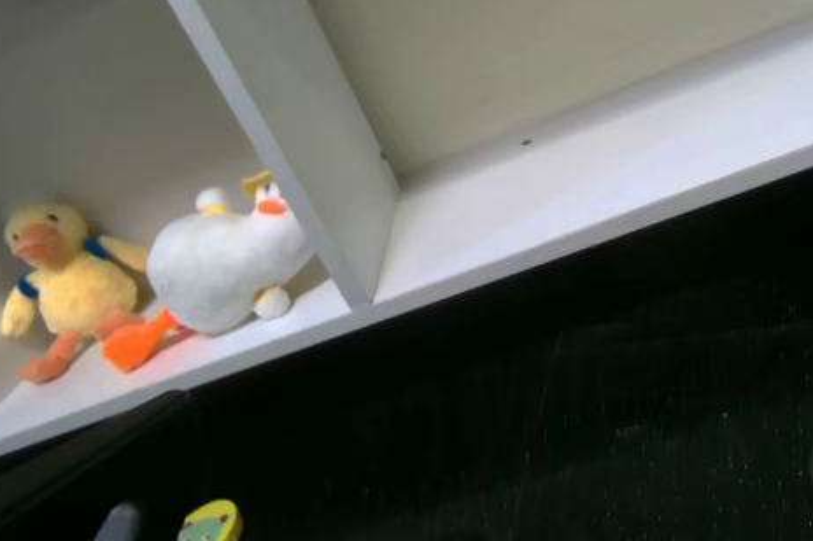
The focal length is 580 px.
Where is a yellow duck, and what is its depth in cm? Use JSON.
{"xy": [79, 288], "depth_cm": 43.0}
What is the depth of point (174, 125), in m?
0.437
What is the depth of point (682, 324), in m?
0.343
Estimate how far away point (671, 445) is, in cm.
27.9
